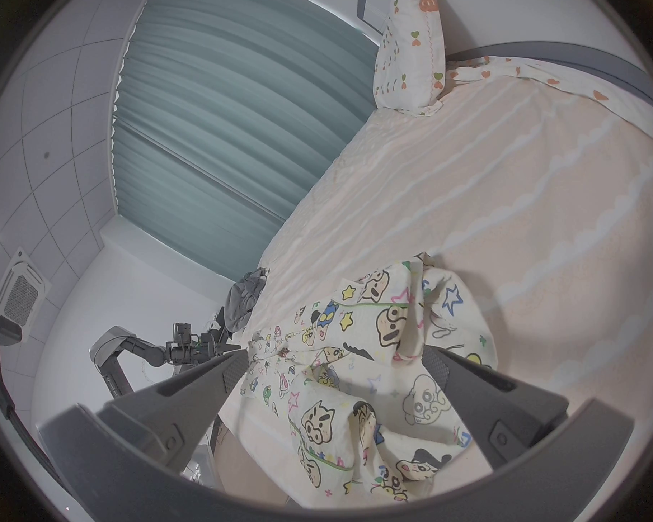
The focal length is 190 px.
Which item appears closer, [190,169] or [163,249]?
[190,169]

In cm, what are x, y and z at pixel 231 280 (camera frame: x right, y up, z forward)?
(-150.1, -31.7, 275.5)

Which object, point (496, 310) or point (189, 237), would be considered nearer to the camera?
point (496, 310)

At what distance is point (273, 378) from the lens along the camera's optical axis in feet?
1.135

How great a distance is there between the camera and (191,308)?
7.618 feet

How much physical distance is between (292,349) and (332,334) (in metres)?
0.157

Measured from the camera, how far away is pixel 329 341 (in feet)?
0.739

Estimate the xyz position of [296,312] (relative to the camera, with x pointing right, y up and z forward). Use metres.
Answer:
(-0.067, -0.115, 0.403)

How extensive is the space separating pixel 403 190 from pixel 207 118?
180.2 cm

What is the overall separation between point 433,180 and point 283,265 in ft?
2.183

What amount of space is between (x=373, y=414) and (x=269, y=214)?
193.8 centimetres

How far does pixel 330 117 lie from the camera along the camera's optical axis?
1.180 metres

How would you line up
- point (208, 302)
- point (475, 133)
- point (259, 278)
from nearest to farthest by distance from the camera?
point (475, 133) → point (259, 278) → point (208, 302)

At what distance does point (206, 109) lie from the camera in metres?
1.105

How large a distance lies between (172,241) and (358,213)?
2.997m

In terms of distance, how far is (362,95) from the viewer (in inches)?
41.05

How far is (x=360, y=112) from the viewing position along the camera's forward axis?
113.9cm

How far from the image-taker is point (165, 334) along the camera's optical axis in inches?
79.66

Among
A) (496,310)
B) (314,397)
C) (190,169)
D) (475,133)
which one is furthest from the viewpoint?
(190,169)

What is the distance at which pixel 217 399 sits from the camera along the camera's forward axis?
6.2 cm

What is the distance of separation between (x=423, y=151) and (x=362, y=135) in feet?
2.134

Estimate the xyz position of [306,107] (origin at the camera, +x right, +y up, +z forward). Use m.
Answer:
(-0.151, 1.143, 1.130)

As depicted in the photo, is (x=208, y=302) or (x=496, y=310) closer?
(x=496, y=310)
